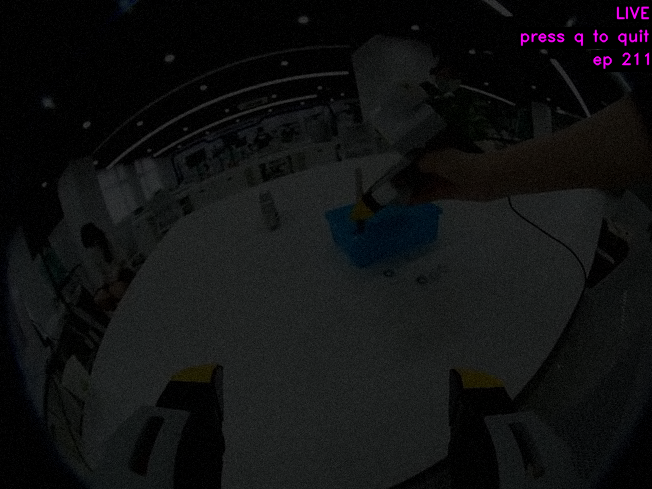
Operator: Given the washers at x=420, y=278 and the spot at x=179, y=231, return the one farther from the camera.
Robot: The spot at x=179, y=231 is deeper.
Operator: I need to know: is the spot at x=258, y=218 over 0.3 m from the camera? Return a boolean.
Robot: true
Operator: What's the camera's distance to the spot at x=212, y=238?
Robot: The camera is 0.52 m from the spot at x=212, y=238.
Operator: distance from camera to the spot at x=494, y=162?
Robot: 0.15 m.
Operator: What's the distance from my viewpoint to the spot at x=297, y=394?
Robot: The camera is 0.17 m from the spot at x=297, y=394.
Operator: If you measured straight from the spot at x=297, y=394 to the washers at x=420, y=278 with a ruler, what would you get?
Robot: Somewhere around 0.20 m.
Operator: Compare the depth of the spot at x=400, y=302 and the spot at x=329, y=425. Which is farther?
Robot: Farther: the spot at x=400, y=302
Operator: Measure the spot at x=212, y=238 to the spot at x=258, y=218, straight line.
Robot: It comes to 0.14 m.
